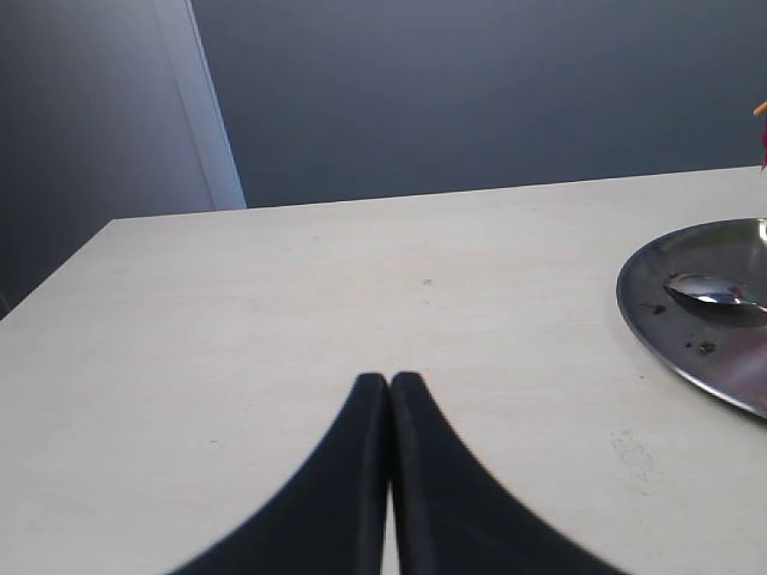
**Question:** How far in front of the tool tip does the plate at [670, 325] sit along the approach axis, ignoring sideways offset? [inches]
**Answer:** The axial distance from the jaws to the plate at [670, 325] is 11.3 in.

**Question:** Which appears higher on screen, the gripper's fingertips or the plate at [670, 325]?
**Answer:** The plate at [670, 325] is higher in the 2D image.

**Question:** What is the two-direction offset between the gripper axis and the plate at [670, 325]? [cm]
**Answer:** Aligning the claw with the plate at [670, 325] in the end effector's frame takes 20.8 cm right and 12.3 cm down.

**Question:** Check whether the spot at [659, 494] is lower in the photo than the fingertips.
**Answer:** Yes.

